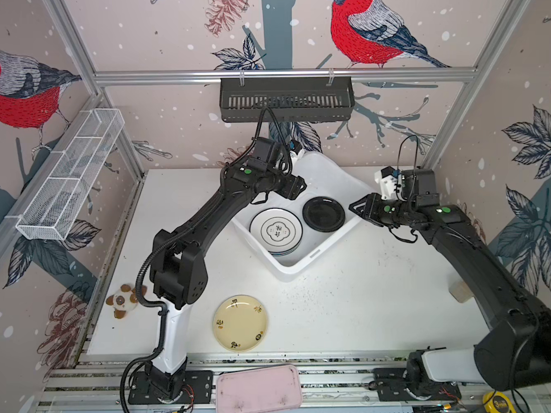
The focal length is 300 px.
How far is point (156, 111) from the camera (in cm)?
107.5
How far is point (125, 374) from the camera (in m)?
0.706
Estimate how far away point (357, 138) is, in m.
1.168
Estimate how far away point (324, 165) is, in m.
1.073
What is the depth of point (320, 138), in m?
1.171
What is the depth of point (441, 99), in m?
1.034
